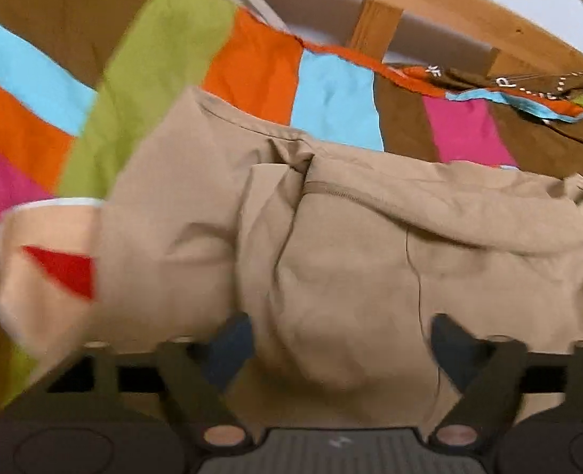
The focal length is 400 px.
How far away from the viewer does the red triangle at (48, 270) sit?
I'd say 8.0 inches.

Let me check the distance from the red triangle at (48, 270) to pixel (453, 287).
Around 9.5 inches, point to point.

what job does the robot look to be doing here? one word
Folding

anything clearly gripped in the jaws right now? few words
Nothing clearly gripped

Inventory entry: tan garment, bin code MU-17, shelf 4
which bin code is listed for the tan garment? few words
MU-17

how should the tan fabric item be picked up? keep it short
Pinch an edge, lift gently

